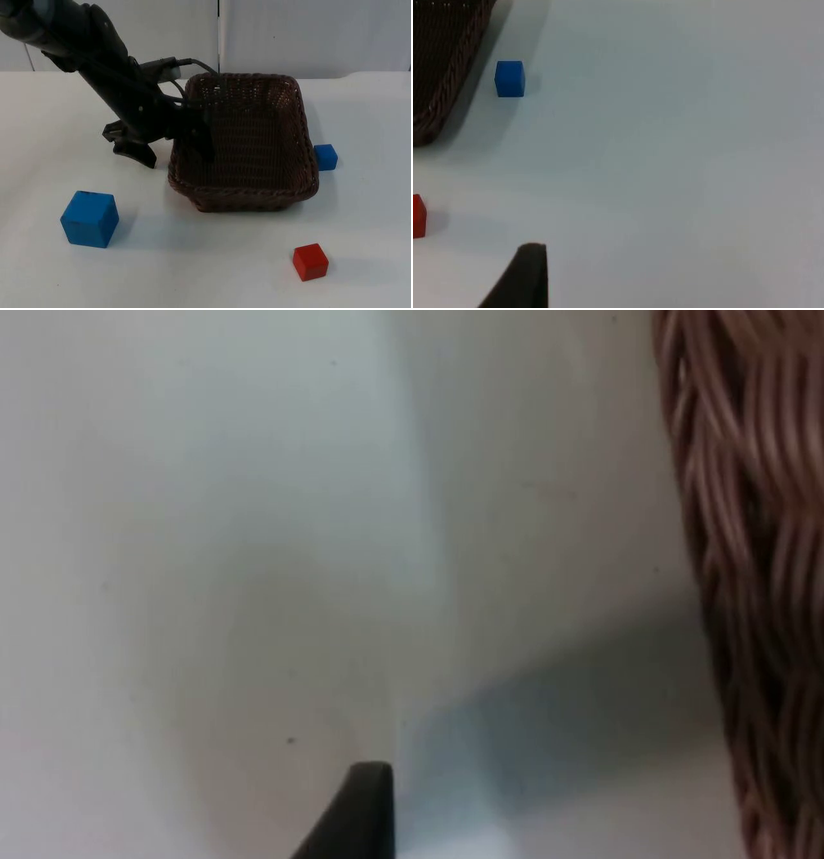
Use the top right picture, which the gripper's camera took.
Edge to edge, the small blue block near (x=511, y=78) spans 3 centimeters.
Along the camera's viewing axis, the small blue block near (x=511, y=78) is 53 centimeters out.
